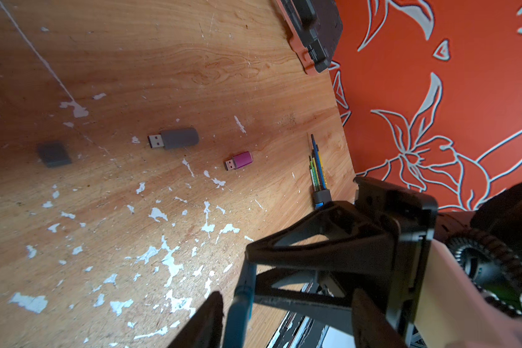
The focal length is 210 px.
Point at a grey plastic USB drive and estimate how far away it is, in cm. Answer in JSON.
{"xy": [177, 138], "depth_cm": 23.0}
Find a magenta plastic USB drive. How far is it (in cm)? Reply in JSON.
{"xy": [240, 160], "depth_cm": 29.4}
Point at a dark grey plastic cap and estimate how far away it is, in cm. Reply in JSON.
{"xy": [53, 155], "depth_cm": 15.8}
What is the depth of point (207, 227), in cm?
25.4
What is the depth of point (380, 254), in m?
0.127
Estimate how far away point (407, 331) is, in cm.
13.5
